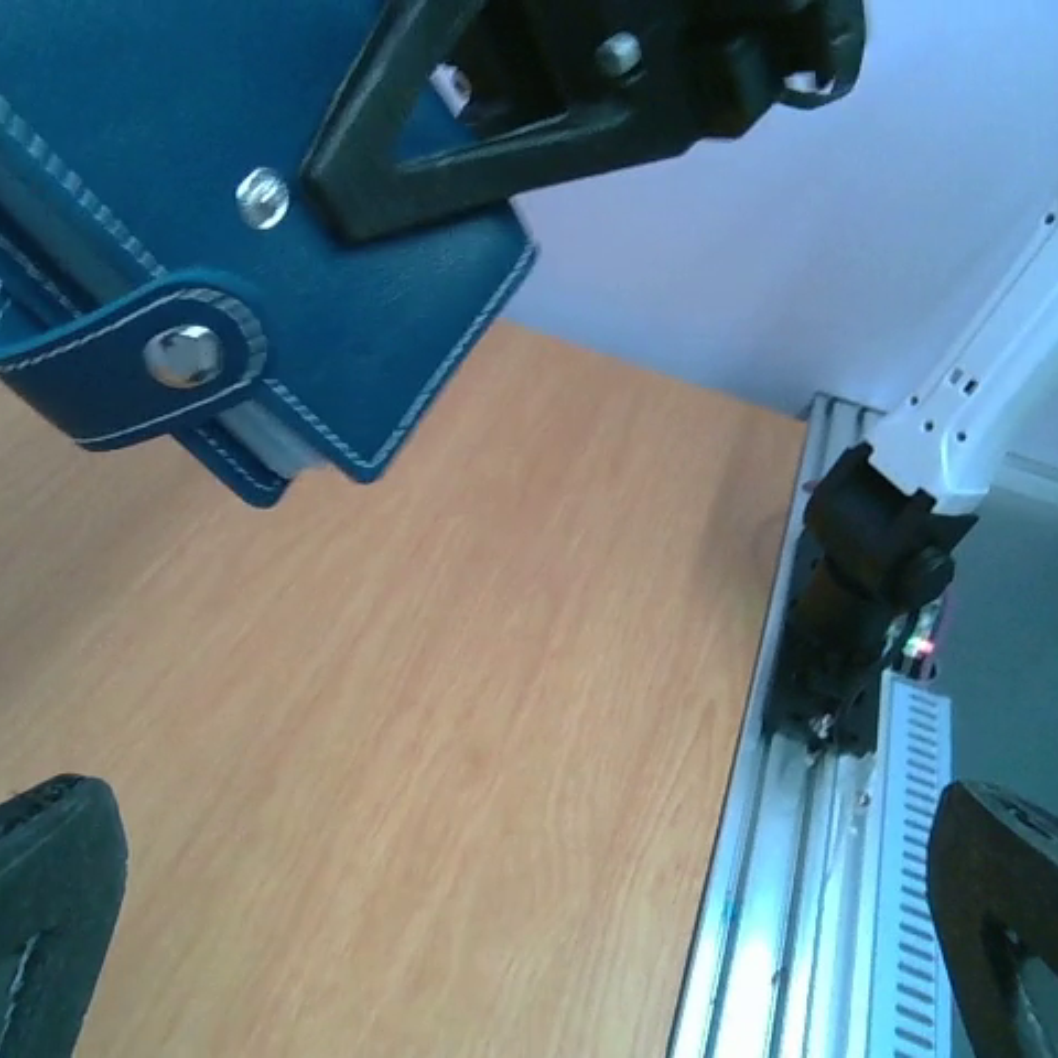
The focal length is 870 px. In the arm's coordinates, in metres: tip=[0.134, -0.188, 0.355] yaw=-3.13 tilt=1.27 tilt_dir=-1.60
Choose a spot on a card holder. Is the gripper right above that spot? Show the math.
Card holder: at (91, 142)
Where the gripper would land: below the image
Offset right in the image ≈ -0.068 m
Offset up in the image ≈ 0.079 m
Image right, in the arm's axes = (cos(yaw), sin(yaw)) = (cos(-3.13), sin(-3.13)) = (-1.000, -0.012)
Image up, in the arm's axes = (-sin(yaw), cos(yaw)) = (0.012, -1.000)
Move = offset right * image right + offset up * image up = -0.068 * (-1.000, -0.012) + 0.079 * (0.012, -1.000) = (0.069, -0.078) m
New position = tip + move = (0.134, -0.188) + (0.069, -0.078) = (0.203, -0.266) m
Distance to move = sqrt(0.069^2 + (-0.078)^2) = 0.104 m
Lined up (within 0.02 m)? 0.104 >= 0.02, so no
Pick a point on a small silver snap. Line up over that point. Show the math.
Small silver snap: at (184, 353)
Where the gripper would land: below the image
Offset right in the image ≈ -0.055 m
Offset up in the image ≈ 0.068 m
Image right, in the arm's axes = (cos(yaw), sin(yaw)) = (cos(-3.13), sin(-3.13)) = (-1.000, -0.012)
Image up, in the arm's axes = (-sin(yaw), cos(yaw)) = (0.012, -1.000)
Move = offset right * image right + offset up * image up = -0.055 * (-1.000, -0.012) + 0.068 * (0.012, -1.000) = (0.056, -0.067) m
New position = tip + move = (0.134, -0.188) + (0.056, -0.067) = (0.190, -0.255) m
Distance to move = sqrt(0.056^2 + (-0.067)^2) = 0.087 m
Already lined up (within 0.02 m)? 0.087 >= 0.02, so no
